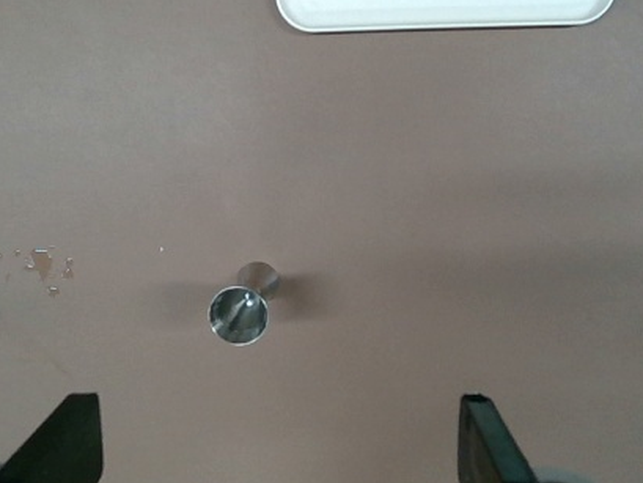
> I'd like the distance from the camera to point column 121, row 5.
55.3 centimeters
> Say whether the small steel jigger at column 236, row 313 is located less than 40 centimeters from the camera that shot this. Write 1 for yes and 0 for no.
0
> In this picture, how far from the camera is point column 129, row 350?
61.2 centimeters
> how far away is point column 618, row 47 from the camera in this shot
55.0 centimeters
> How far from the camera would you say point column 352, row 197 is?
57.9 centimeters
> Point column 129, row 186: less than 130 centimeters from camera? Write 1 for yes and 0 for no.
1
